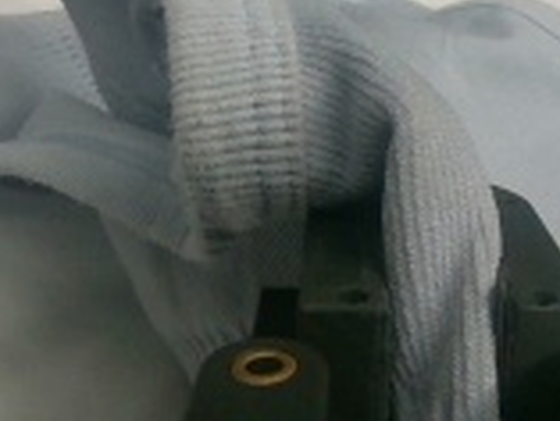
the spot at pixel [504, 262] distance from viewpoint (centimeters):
8.9
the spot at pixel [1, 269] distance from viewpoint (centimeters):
20.3
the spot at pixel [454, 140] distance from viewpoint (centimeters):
9.5
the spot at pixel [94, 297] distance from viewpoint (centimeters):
20.4
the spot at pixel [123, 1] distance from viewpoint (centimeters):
15.7
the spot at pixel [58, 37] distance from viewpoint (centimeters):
22.7
